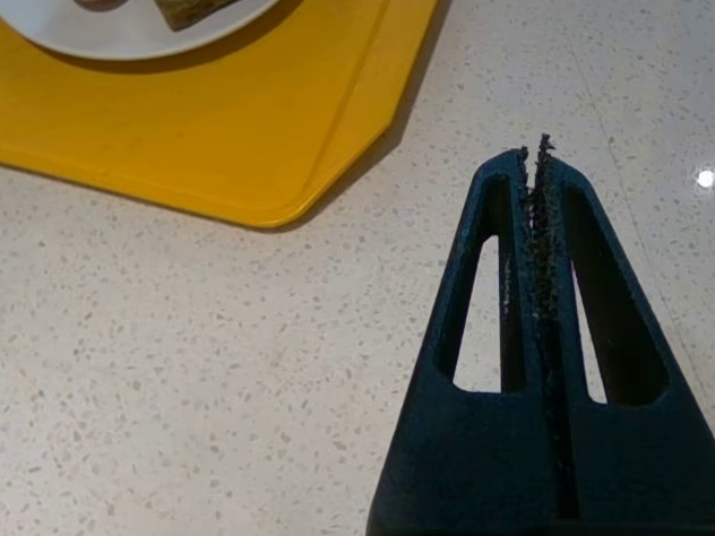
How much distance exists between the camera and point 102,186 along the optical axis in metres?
0.37

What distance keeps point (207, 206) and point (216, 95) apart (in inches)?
2.96

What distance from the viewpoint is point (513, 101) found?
0.39 m

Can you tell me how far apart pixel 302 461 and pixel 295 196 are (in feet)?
0.42

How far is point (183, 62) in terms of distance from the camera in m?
0.41

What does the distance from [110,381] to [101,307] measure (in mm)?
35

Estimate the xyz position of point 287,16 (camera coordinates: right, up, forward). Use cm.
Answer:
(-3.9, 14.6, 41.8)

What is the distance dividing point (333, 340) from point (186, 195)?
104 mm

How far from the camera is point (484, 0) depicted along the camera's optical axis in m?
0.42

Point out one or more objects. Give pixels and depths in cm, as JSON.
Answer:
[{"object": "tray", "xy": [183, 135], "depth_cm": 39.1}]

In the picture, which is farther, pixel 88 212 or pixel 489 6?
pixel 489 6

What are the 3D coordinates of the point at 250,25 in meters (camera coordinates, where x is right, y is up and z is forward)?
(-0.060, 0.139, 0.418)

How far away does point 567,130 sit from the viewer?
1.228 ft

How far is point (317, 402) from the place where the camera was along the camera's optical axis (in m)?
0.33

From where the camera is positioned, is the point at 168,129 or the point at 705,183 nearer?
the point at 705,183

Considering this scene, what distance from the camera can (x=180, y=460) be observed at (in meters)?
0.32

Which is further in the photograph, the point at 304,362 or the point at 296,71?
the point at 296,71

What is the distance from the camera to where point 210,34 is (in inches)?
15.62
